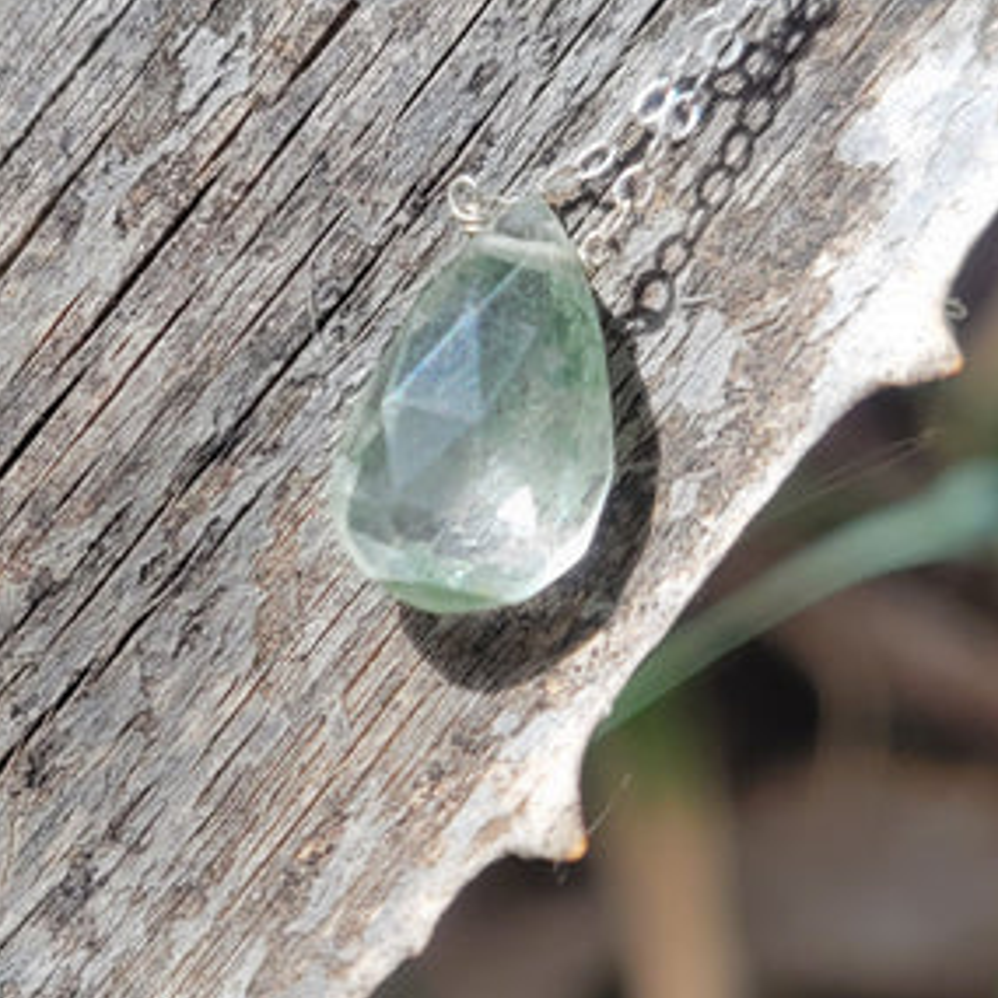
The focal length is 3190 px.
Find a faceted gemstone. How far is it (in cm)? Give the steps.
Pixel: (484, 428)
Edge pixels: (428, 611), (544, 204)
Size in pixels = sqrt((544 - 428)**2 + (611 - 204)**2) = 423 px
Physical size ~ 1.5 cm
Distance from the camera = focal length * physical size / size in pixels = 3190 * 1.5 / 423 = 11.3 cm
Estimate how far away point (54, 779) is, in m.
0.116
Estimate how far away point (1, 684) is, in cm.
11.5
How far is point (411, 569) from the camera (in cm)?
11.2
